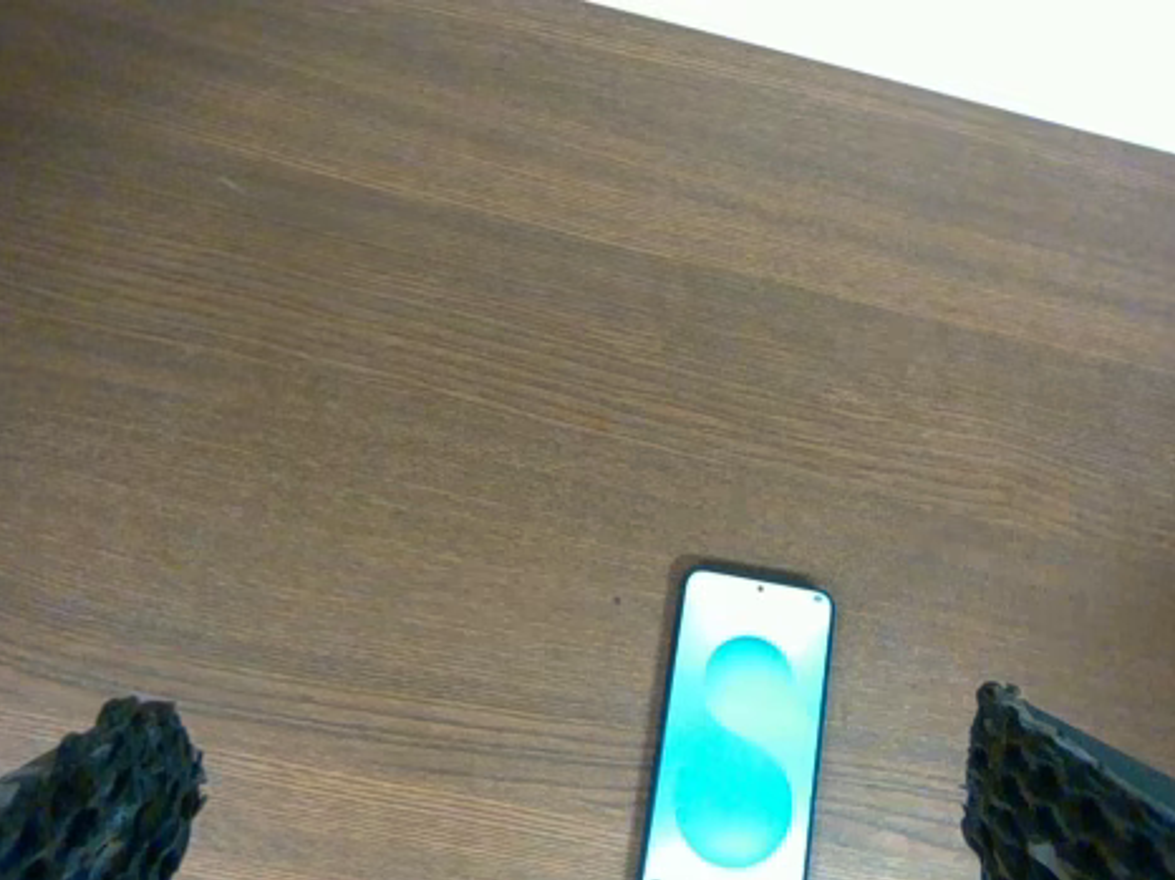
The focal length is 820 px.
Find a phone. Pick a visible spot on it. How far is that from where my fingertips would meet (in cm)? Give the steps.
Where the fingertips would meet: pixel (578, 745), depth: about 9.5 cm
Phone: pixel (745, 692), depth: about 38.2 cm
Ahead = object depth - fingertip depth = 38.2 - 9.5 = 28.7 cm
Right of the fingertips: about 7.5 cm
Down from the fingertips: about 7.7 cm
Total distance = sqrt(ahead^2 + right^2 + down^2) = sqrt(28.7^2 + 7.5^2 + 7.7^2) = 30.6 cm
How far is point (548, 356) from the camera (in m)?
0.418
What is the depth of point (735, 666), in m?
0.385
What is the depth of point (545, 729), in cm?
37.6
